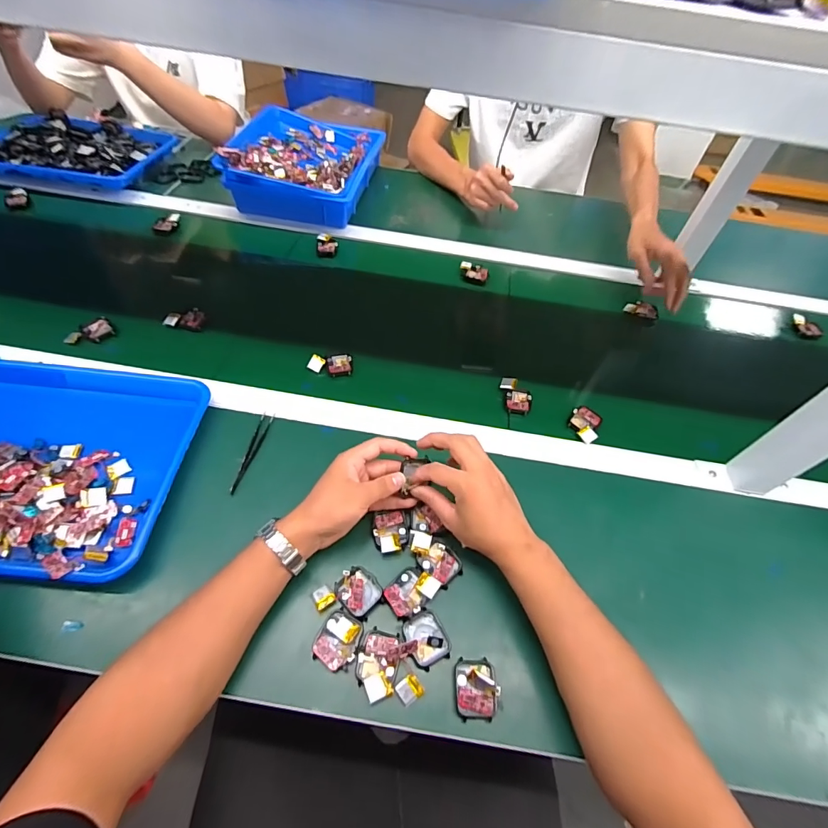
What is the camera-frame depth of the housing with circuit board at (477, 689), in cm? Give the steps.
Edges: (482, 657), (482, 720)
True size across the view ≈ 5.7 cm
Apparent size = 720 - 657 = 63 px
Focal length ≈ 420 px
Depth = focal length * true size / apparent size = 420 * 5.7 / 63 = 38.0 cm
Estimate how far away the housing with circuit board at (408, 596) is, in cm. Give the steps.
Edges: (396, 617), (435, 578)
True size across the view ≈ 5.6 cm
Apparent size = sqrt((435 - 396)^2 + (617 - 578)^2) = 55 px
Depth = focal length * true size / apparent size = 420 * 5.6 / 55 = 42.8 cm
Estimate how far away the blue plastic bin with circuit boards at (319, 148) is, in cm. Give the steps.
Edges: (217, 152), (367, 187)
True size across the view ≈ 32.9 cm
Apparent size = sqrt((367 - 217)^2 + (187 - 152)^2) = 154 px
Depth = focal length * true size / apparent size = 420 * 32.9 / 154 = 89.7 cm
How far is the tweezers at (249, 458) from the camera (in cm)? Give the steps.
Edges: (268, 415), (230, 495)
True size across the view ≈ 10.8 cm
Apparent size = sqrt((268 - 230)^2 + (495 - 415)^2) = 89 px
Depth = focal length * true size / apparent size = 420 * 10.8 / 89 = 51.0 cm
